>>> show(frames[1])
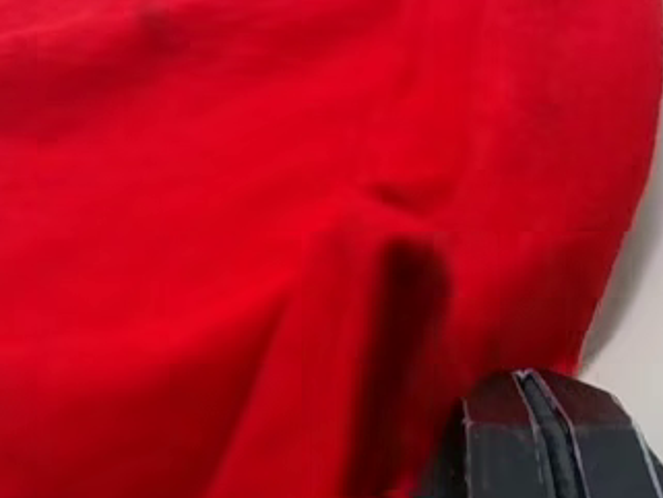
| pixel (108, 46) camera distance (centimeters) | 17.6 |
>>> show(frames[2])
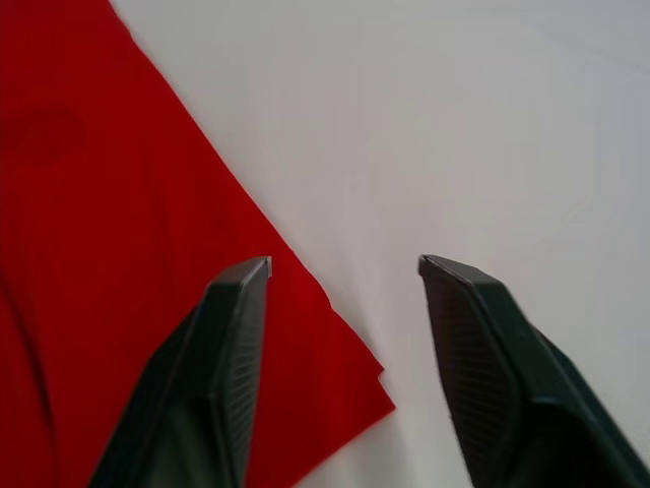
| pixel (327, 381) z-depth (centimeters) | 12.8 |
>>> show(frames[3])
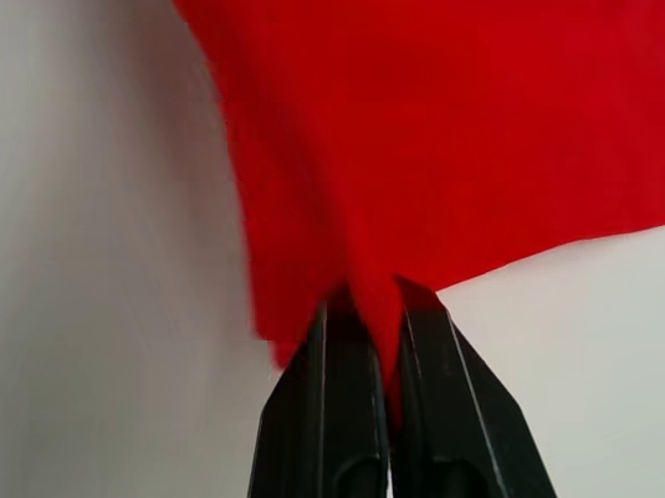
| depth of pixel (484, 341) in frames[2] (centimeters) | 6.3 |
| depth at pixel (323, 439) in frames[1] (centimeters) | 8.4 |
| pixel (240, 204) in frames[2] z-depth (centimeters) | 17.4 |
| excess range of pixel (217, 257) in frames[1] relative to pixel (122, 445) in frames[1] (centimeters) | 2.6 |
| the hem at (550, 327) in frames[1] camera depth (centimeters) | 9.4 |
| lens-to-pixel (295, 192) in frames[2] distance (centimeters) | 17.4 |
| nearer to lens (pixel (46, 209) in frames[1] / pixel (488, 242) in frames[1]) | pixel (488, 242) in frames[1] |
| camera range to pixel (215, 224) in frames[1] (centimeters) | 13.7 |
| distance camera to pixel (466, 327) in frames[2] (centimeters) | 6.9 |
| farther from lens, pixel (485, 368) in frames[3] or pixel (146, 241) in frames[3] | pixel (146, 241) in frames[3] |
